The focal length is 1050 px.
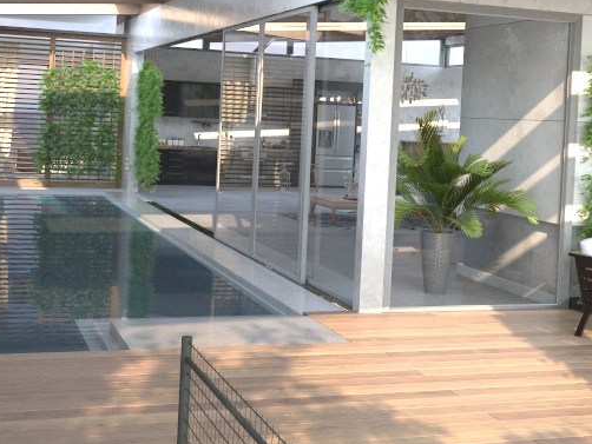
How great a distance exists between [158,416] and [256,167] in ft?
21.1

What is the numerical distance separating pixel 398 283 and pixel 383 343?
1349mm

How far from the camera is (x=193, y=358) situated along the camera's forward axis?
6.97m

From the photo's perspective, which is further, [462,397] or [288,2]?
[288,2]

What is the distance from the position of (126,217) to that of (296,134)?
6.62 meters

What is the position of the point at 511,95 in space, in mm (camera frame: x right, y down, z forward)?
(1893, -1107, 9067)

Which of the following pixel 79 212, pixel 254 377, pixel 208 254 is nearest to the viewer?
pixel 254 377

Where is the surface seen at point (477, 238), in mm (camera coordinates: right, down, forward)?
(1582, 144, 9113)

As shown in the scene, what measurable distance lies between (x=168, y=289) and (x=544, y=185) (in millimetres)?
3662

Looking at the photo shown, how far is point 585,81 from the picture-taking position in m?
9.25

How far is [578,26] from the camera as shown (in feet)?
30.0

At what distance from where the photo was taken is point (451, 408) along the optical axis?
19.7 ft

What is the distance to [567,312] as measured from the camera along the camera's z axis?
9.18 metres

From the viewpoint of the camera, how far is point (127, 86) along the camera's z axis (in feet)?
68.9

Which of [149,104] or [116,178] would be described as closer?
[149,104]

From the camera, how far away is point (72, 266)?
11255 millimetres

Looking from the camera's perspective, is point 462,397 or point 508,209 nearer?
point 462,397

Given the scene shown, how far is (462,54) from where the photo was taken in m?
8.88

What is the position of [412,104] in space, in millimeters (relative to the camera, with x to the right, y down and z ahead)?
(985, -999, 8787)

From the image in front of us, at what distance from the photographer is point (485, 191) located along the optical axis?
9.09 meters

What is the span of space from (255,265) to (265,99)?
1.84m

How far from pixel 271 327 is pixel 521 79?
3.16 meters

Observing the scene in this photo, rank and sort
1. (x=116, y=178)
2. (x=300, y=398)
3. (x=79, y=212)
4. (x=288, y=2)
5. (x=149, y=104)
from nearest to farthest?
(x=300, y=398) < (x=288, y=2) < (x=79, y=212) < (x=149, y=104) < (x=116, y=178)
